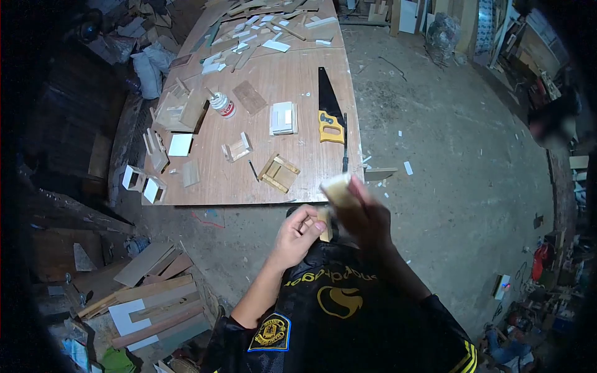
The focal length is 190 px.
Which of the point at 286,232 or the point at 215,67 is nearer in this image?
the point at 286,232

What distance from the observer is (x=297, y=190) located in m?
0.728

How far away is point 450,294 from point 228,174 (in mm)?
2223

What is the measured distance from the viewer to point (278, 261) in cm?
31.5

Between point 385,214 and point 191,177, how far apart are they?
844mm

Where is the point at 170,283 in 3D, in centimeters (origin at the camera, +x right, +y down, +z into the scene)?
(-121.4, 79.4, 120.9)

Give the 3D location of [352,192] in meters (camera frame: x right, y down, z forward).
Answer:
(0.065, 0.000, 0.284)

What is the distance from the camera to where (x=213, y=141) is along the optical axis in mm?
802

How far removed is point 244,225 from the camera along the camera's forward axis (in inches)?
60.69

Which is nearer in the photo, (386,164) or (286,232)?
(286,232)

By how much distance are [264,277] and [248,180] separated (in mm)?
510

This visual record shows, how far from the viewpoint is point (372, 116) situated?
1496mm

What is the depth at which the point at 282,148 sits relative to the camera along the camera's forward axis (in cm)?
75.8

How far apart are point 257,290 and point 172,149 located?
0.877m

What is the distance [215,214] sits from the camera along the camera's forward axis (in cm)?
156.3

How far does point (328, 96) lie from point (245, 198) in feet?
1.841

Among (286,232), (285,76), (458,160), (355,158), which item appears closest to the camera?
(286,232)

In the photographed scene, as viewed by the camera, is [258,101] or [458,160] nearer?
[258,101]

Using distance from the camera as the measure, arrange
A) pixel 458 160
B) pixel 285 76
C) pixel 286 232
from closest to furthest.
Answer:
pixel 286 232 < pixel 285 76 < pixel 458 160

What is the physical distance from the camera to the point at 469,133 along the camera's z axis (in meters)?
1.469

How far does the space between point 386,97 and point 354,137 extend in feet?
3.748

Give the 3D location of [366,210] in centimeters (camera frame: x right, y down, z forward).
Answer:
(8.9, 2.7, 29.0)

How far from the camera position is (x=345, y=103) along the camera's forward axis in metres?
0.743
